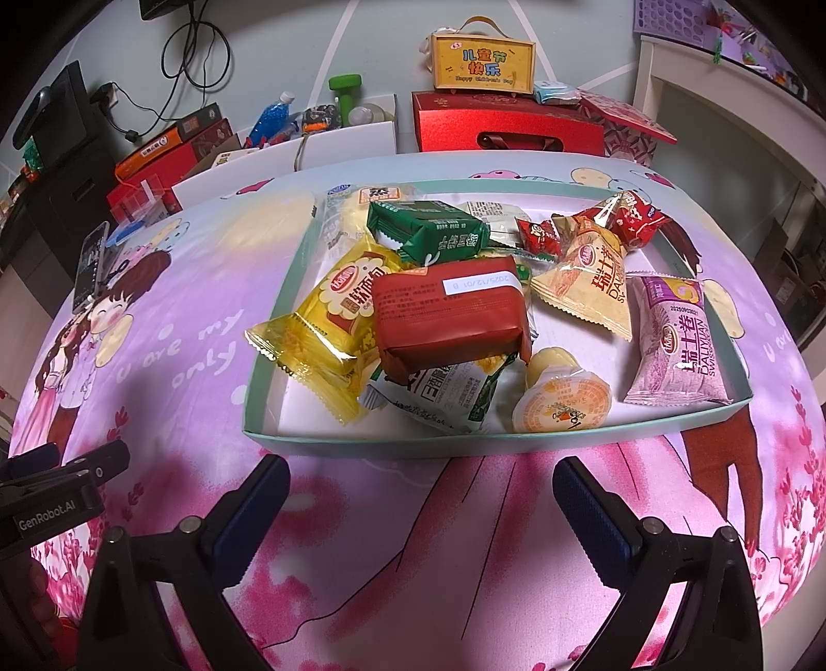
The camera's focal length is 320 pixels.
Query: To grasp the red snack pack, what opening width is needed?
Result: 1.8 inches.
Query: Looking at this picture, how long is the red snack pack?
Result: 2.6 inches.
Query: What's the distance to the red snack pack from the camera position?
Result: 5.0 inches.
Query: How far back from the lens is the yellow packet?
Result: 5.8 inches.
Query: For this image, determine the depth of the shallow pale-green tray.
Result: 5.3 inches.
